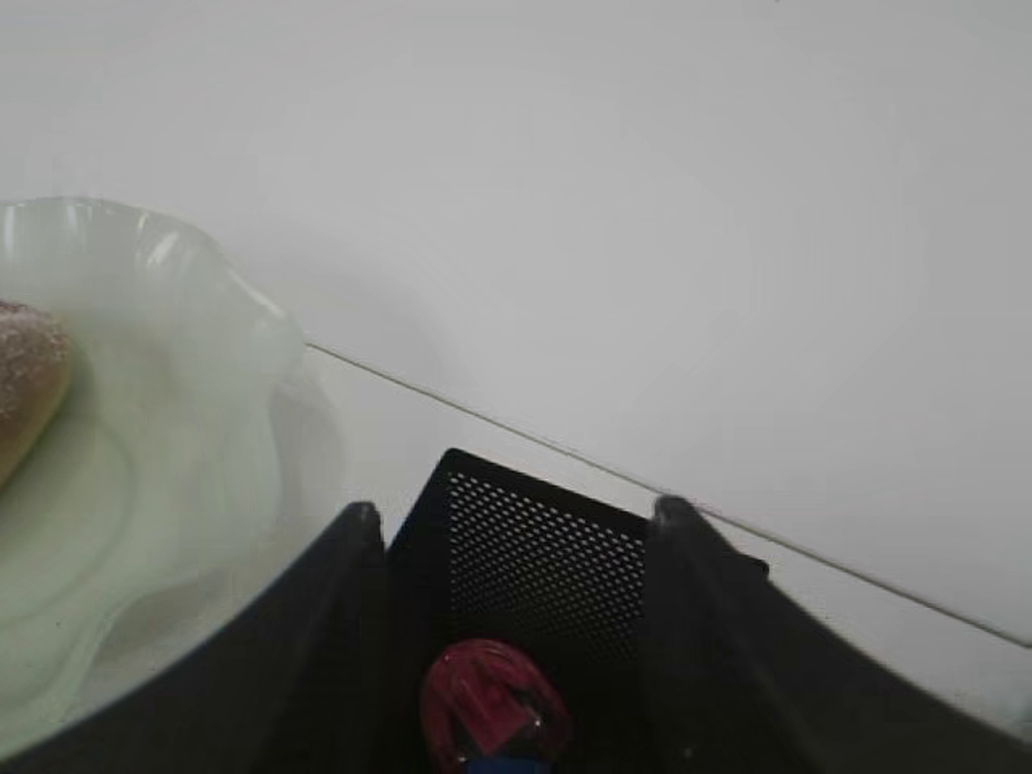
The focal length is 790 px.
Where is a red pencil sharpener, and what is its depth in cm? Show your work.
Location: (492, 707)
Endpoints: (420, 706), (565, 706)
Span in the image = 565 - 420 = 145 px
True span ~ 4.1 cm
Distance from the camera = focal length * true span / span in the image = 790 * 4.1 / 145 = 22.3 cm
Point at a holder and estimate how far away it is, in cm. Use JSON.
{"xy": [549, 550], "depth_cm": 18.1}
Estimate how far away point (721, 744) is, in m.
0.08
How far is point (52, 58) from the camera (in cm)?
48.9
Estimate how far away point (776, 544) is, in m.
0.28
